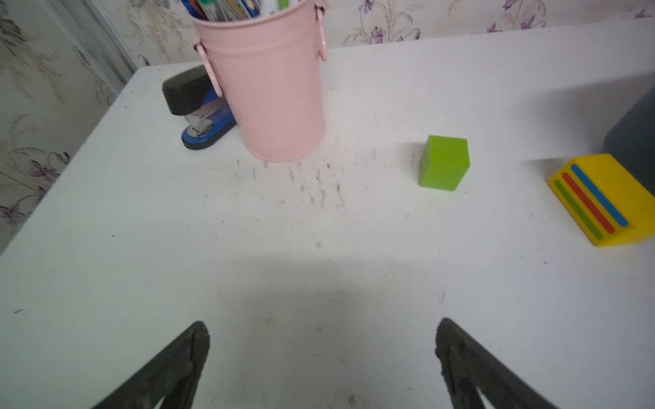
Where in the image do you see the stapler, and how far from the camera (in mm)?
(198,106), 230 mm

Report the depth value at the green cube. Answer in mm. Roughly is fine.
~178 mm.

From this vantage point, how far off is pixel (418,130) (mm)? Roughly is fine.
~242 mm.

